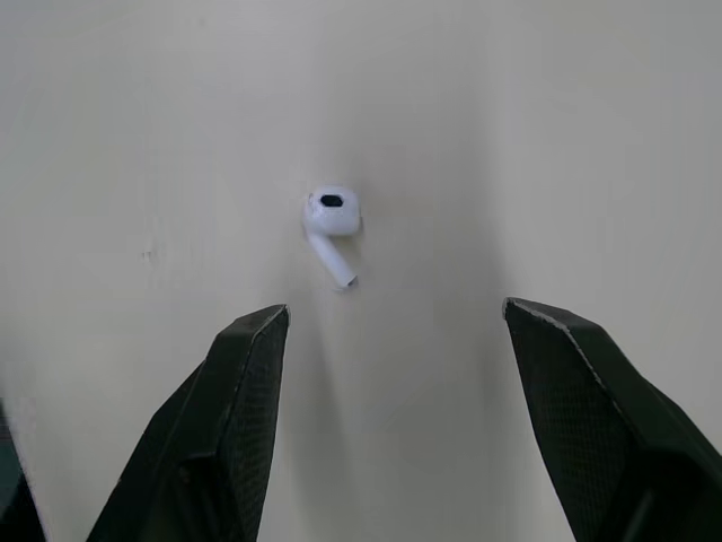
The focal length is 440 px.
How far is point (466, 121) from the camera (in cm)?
12.5
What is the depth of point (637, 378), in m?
0.07
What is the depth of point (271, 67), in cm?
12.0
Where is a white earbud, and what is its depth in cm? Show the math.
Location: (332, 213)
Endpoints: (332, 186), (332, 274)
Size in pixels = 274 - 186 = 88 px
True size ≈ 2.5 cm
Depth = focal length × true size / size in pixels = 440 × 2.5 / 88 = 12.5 cm
